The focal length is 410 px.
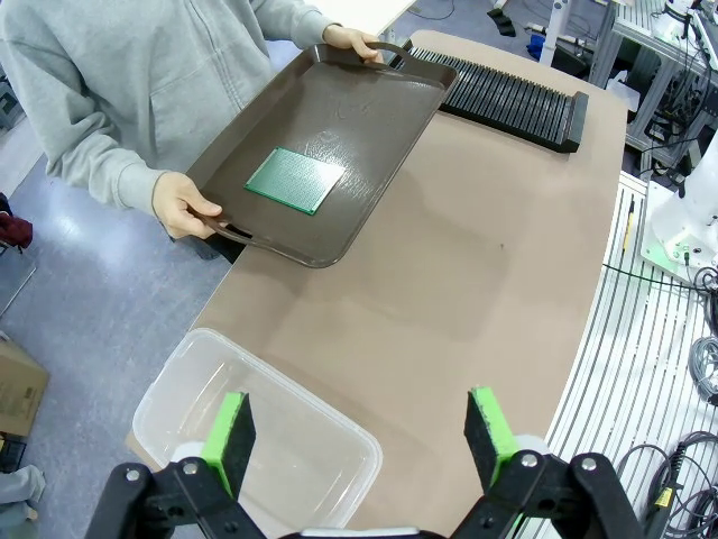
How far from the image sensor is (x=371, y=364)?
605mm

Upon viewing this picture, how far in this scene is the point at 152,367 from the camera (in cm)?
150.8

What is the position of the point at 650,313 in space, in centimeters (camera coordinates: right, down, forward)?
(63.0, 8.3, 71.8)

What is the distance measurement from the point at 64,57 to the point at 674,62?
6.662ft

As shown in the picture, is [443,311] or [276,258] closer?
[443,311]

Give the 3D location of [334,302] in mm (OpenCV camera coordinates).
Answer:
(-39, 44, 653)

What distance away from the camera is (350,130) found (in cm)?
58.7

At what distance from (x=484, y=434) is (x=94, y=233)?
7.372ft

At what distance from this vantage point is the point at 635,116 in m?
1.608

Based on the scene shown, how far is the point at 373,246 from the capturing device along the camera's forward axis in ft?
2.257

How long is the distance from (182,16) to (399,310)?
22.67 inches

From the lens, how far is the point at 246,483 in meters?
0.543

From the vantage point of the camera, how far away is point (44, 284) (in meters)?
1.732

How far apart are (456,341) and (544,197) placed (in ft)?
1.096

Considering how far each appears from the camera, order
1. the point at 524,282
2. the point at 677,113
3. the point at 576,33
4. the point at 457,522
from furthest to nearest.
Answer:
the point at 576,33, the point at 677,113, the point at 524,282, the point at 457,522

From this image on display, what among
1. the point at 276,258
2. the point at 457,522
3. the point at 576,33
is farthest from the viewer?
the point at 576,33

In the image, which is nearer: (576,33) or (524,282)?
(524,282)

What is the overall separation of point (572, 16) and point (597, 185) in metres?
2.726

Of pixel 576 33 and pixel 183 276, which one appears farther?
pixel 576 33

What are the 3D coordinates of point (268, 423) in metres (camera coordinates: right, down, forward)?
(-0.137, 0.225, 0.579)

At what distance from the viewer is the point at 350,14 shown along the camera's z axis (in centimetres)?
101.2

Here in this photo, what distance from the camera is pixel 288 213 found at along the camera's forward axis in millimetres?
541

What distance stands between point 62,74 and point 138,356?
1368mm
